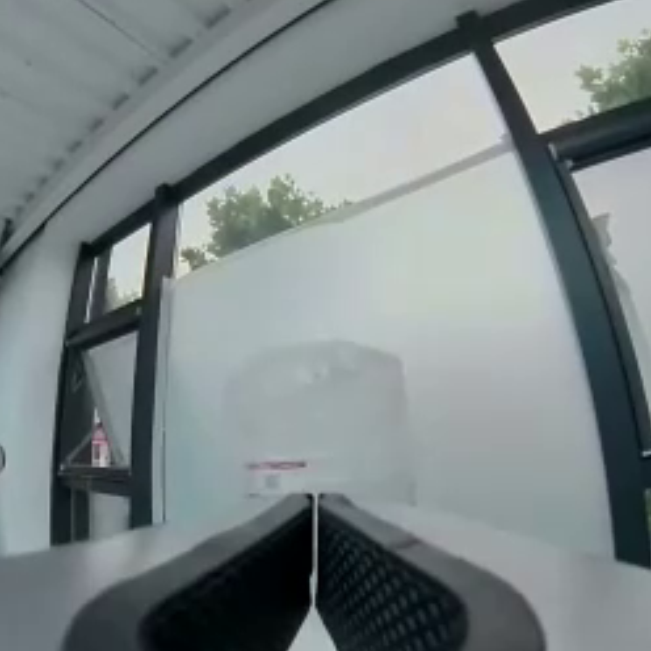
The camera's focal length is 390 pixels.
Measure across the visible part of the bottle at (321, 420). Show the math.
Physical size ≈ 26.6 cm
Opposite edges: (221, 420), (408, 420)
Size in pixels = 408 − 221 = 187 px
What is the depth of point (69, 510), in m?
1.903
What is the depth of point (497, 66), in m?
1.088
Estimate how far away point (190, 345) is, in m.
1.663
